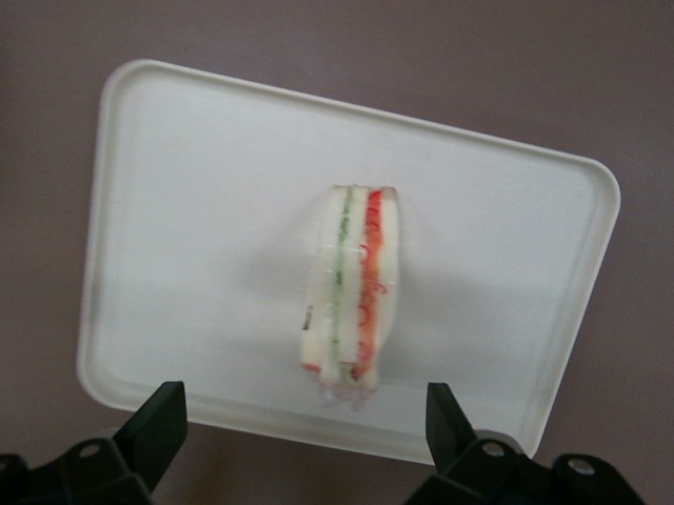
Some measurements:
> What's the spatial distance between the sandwich at (352, 289) and the tray at (190, 209)? Answer in mm. Leave out the unit.
142
> Let me know the depth of the point at (52, 307). Answer in mm. Leave out the unit.
320
> Is the sandwich at (352, 289) more distant from the camera than 380mm? Answer yes or no.
no
> depth from camera for the tray at (190, 209)
Answer in mm. Leave out the unit.
305
> Does the point at (502, 243) fall at a range of less than 200mm from the camera? Answer yes or no.
no
> Find the depth of the point at (438, 334). Answer in mm. Leave out the unit.
326
> If you measured straight from the point at (553, 108) to the point at (438, 334) with a ruler, what would you get? Answer in mm. Leave out the unit.
188
> Find the real distance, not the image one, between the point at (502, 243) and the point at (472, 239). Answer in mm. Leave out the unit.
24
